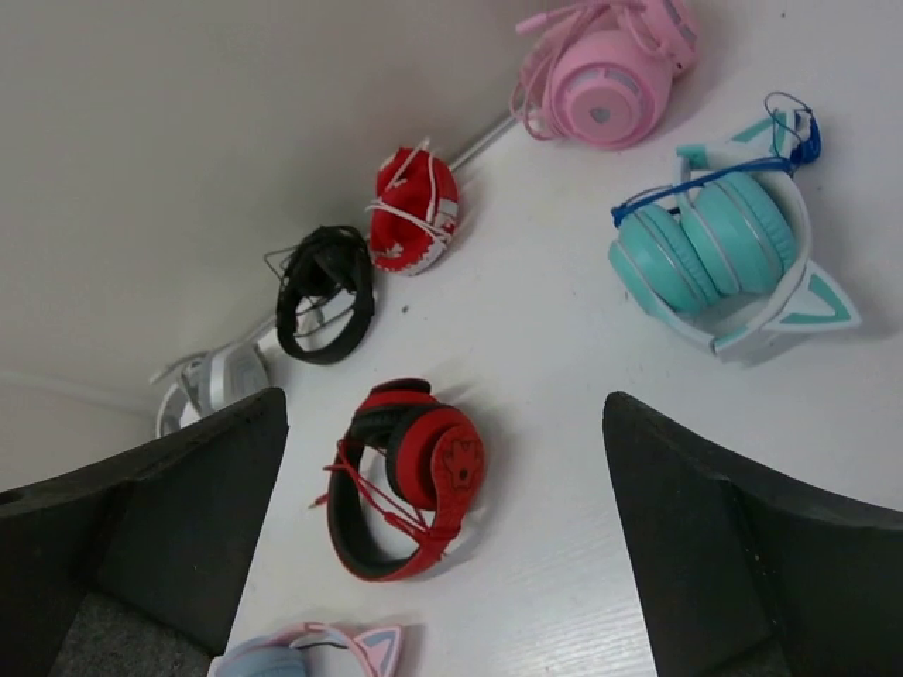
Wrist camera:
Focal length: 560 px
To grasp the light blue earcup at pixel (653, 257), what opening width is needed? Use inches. 2.0 in.
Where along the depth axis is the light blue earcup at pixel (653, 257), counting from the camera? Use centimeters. 37.9 cm.
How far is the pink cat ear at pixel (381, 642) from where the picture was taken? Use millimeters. 465 mm.
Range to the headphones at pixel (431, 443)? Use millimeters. 446 mm.
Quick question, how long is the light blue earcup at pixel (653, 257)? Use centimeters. 8.2 cm.
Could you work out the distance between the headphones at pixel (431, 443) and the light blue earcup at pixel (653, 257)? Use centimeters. 22.1 cm.
